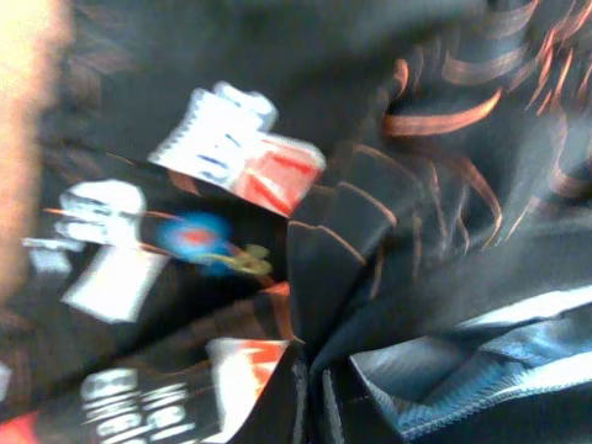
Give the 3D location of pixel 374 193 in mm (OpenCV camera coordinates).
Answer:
(25, -9, 126)

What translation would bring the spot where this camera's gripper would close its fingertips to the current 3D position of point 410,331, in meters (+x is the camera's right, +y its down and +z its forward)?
(0.032, 0.000, 0.029)

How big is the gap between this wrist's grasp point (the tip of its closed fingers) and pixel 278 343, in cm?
3.3

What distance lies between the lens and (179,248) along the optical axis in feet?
0.42

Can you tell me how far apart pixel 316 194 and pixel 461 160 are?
50 millimetres

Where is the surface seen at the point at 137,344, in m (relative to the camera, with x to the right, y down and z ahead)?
(-0.050, 0.039, 0.130)

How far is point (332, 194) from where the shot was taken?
0.414 feet

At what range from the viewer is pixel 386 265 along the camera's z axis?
125 millimetres

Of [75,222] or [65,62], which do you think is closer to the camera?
[75,222]

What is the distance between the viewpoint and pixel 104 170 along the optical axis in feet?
0.56

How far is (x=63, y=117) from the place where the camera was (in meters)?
0.18

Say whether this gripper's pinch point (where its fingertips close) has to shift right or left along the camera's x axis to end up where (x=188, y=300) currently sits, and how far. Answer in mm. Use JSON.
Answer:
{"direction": "left", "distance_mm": 38}

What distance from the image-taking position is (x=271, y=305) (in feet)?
0.42

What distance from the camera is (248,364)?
127 millimetres

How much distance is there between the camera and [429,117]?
0.14 m

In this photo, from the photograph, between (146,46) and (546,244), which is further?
(146,46)

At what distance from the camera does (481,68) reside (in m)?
0.14

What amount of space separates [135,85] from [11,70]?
0.262ft

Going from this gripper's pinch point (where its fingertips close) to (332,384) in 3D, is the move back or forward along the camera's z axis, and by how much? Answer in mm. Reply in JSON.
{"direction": "back", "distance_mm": 21}

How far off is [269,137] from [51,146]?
0.11m

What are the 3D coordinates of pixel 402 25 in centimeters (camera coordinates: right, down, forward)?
(3.9, -7.2, 14.4)

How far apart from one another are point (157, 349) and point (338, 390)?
0.261ft

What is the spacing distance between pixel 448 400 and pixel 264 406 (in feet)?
0.27

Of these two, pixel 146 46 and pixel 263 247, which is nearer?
pixel 263 247
